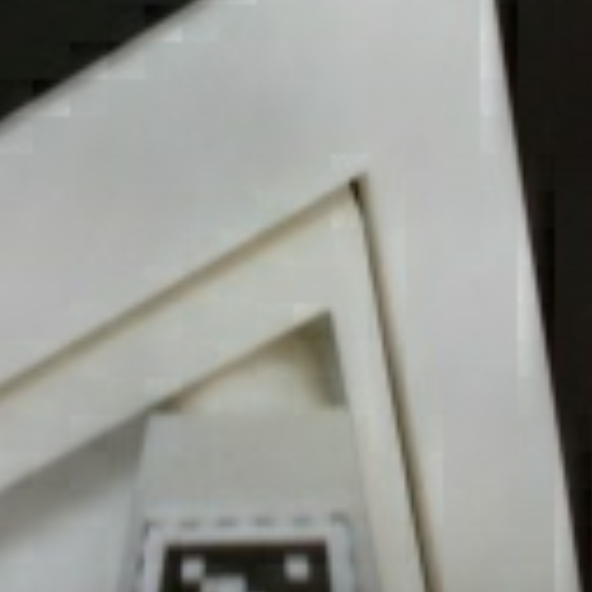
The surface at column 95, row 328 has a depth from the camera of 109 mm.
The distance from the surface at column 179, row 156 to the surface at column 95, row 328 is 20 mm.
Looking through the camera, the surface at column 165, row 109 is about 104 mm away.
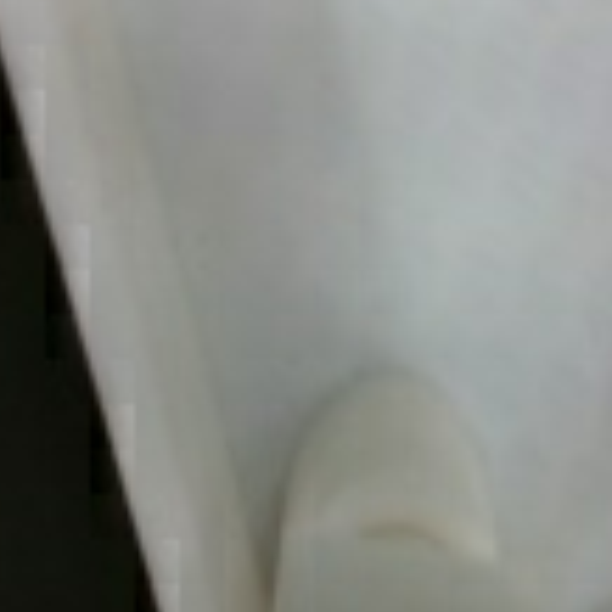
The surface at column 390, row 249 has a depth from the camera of 139 mm.
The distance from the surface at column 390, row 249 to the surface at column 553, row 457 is 33 mm.
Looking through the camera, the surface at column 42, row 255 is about 141 mm away.
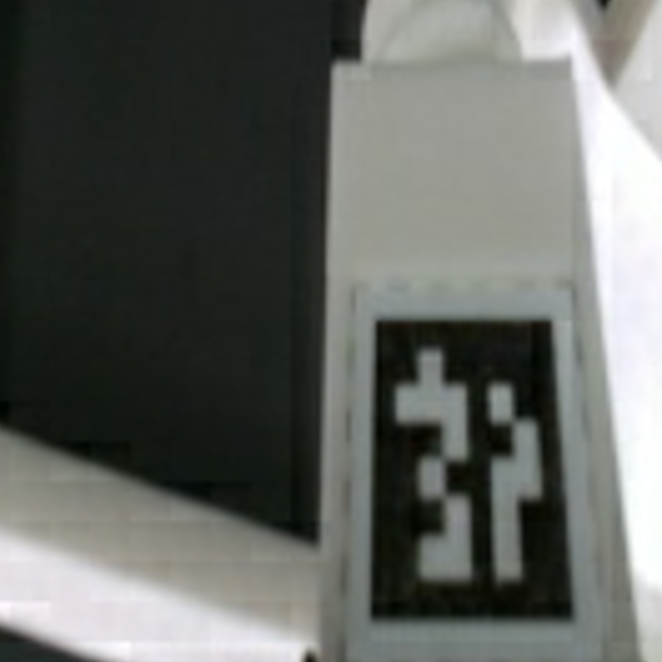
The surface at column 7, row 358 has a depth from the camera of 275 mm.
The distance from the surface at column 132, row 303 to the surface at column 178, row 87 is 44 mm.
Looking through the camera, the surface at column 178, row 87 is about 250 mm away.
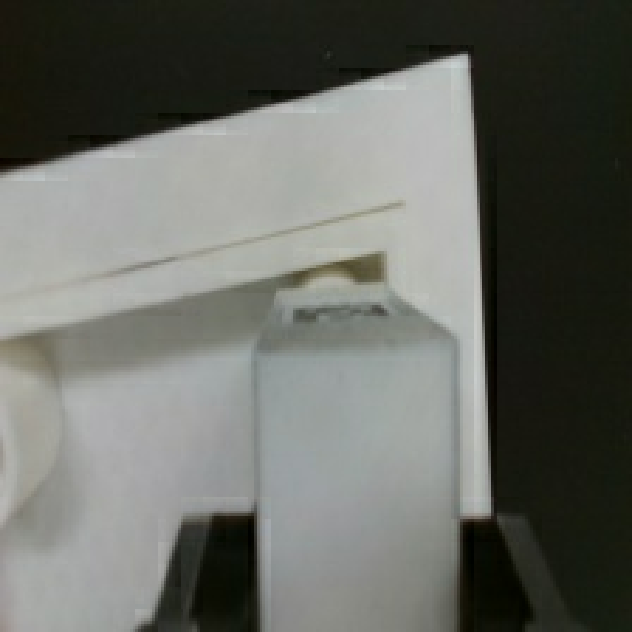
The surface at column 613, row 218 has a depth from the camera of 157 mm.
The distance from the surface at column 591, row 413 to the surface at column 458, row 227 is 77 mm.
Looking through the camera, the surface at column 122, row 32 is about 153 mm away.
